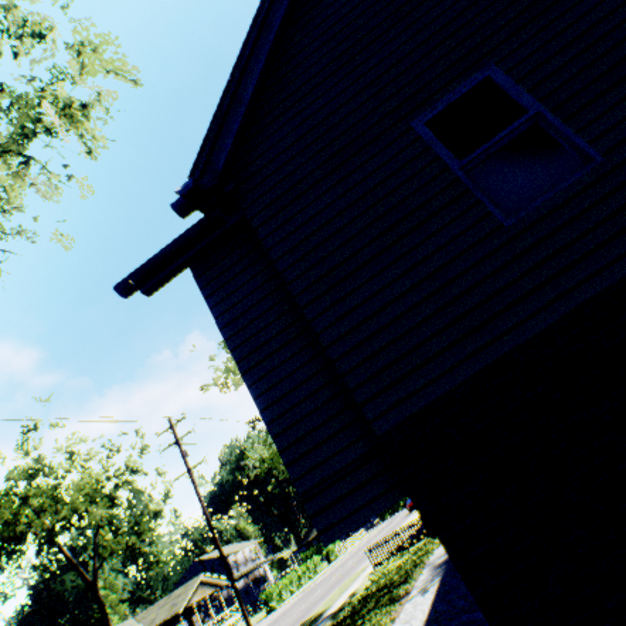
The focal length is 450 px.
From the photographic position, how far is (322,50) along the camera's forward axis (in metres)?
5.51

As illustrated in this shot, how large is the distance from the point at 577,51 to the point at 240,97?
360cm

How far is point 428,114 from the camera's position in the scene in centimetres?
475

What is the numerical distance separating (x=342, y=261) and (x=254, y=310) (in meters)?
1.44

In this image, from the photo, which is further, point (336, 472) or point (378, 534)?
point (378, 534)

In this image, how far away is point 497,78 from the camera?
4.57 meters

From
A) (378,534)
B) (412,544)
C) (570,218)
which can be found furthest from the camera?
(378,534)

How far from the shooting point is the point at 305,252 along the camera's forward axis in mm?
4910

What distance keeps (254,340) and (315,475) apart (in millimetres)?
1679

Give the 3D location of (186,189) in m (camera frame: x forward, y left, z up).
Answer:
(4.98, 1.41, 1.39)

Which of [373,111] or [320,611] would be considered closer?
[373,111]

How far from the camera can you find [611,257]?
12.6 feet

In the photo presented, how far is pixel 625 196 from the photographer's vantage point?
3902mm

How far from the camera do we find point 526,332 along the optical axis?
394 cm

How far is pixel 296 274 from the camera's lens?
16.0 feet

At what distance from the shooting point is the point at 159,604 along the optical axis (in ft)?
177

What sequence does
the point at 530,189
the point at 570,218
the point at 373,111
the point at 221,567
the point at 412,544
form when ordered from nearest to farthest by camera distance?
the point at 570,218 < the point at 373,111 < the point at 530,189 < the point at 412,544 < the point at 221,567

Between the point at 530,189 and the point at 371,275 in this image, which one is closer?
the point at 371,275

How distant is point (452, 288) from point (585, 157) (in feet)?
5.66

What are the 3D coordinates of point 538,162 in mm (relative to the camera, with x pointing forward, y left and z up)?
(14172, -7209, 4836)

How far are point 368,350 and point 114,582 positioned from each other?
275 feet

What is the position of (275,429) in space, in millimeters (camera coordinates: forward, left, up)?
(5132, 416, -1290)

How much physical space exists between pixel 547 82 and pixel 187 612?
6645 centimetres
